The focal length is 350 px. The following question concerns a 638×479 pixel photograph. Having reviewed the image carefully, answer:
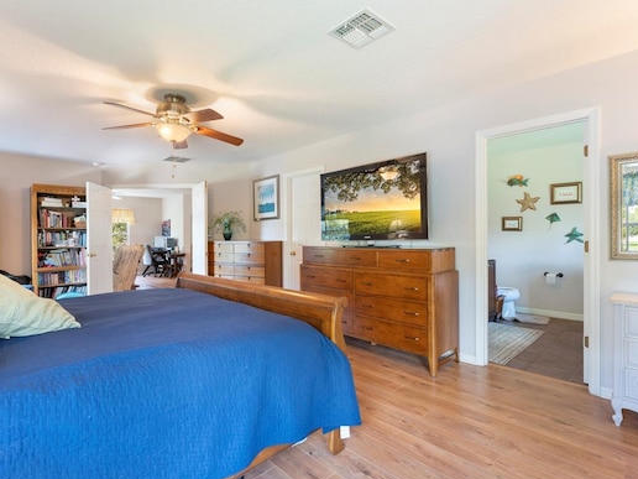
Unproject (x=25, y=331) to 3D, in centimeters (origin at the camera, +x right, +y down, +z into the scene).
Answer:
(-123, 38, 138)

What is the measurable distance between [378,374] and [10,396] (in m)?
2.53

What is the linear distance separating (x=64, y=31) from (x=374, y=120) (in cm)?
267

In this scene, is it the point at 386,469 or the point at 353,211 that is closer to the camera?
the point at 386,469

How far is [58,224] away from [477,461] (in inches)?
225

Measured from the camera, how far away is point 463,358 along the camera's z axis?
329 cm

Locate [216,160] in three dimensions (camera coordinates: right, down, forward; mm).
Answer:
(-1611, -1237, 5414)

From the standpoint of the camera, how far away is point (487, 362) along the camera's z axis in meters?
3.24

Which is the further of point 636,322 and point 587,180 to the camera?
point 587,180

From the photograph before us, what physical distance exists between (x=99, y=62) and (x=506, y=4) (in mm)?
2485

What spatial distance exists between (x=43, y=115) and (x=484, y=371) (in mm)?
4632

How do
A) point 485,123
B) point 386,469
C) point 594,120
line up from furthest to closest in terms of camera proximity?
1. point 485,123
2. point 594,120
3. point 386,469

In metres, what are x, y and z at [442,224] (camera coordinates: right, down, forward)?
(1.16, -0.14, 3.42)

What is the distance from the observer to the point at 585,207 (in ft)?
8.91

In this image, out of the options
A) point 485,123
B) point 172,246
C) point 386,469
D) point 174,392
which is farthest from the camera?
point 172,246

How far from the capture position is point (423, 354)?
9.74ft

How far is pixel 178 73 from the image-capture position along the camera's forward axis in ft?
8.16

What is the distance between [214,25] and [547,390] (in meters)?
3.32

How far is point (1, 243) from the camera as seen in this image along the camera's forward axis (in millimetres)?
4533

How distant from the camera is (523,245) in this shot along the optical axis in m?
5.26

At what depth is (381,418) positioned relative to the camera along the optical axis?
87.7 inches

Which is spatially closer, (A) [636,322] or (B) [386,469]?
(B) [386,469]

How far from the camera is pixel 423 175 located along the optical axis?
3339 millimetres
